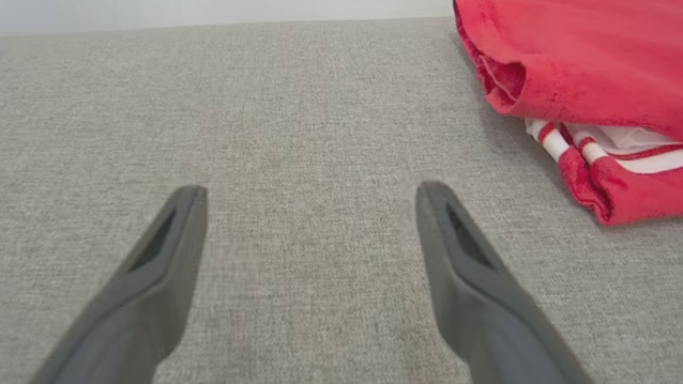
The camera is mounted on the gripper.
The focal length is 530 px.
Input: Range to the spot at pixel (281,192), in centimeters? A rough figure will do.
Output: About 20 cm
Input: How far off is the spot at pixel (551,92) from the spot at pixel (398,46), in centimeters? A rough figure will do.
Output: About 15 cm
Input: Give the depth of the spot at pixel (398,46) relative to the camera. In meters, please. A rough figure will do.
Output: About 0.32 m
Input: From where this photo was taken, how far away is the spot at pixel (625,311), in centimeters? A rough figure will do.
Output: About 16 cm
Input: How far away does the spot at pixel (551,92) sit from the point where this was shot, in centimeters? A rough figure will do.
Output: About 19 cm
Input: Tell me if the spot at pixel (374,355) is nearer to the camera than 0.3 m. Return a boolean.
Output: True
